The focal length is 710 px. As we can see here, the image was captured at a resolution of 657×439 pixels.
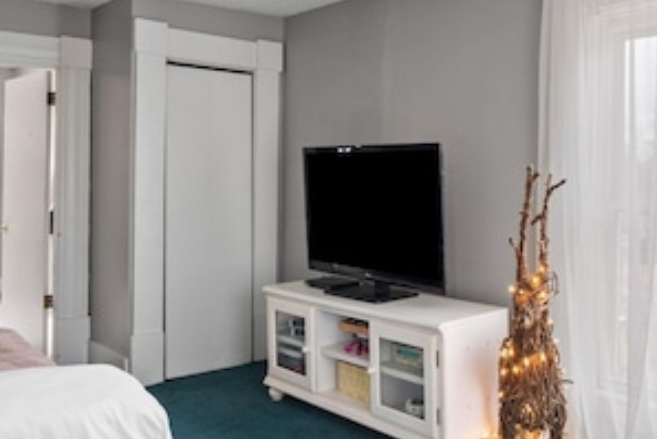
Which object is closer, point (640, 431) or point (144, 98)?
point (640, 431)

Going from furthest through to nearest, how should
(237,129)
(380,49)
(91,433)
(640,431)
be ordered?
(237,129) > (380,49) > (640,431) > (91,433)

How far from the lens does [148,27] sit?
14.8 ft

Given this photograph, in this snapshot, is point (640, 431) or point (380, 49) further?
point (380, 49)

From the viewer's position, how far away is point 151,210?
4582 mm

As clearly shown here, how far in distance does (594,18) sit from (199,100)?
2718 mm

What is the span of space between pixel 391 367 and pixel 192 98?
230 cm

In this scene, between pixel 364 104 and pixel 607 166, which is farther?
pixel 364 104

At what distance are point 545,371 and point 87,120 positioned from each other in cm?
358

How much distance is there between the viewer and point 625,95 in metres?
2.76

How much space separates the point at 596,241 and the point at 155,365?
9.56 ft

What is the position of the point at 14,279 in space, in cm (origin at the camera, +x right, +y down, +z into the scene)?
(-216, 42, 550)

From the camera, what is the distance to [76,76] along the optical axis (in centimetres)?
494

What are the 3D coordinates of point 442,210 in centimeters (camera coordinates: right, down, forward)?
(54, -4, 329)

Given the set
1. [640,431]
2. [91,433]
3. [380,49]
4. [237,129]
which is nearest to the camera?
[91,433]

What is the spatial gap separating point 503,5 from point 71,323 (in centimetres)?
342

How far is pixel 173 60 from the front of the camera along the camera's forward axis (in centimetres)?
469

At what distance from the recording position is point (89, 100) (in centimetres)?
499

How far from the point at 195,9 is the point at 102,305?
199 centimetres

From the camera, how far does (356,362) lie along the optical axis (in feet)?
11.9

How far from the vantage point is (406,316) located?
10.7 feet

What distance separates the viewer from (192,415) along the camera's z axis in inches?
158

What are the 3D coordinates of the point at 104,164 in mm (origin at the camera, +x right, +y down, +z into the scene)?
(-1391, -353, 4880)
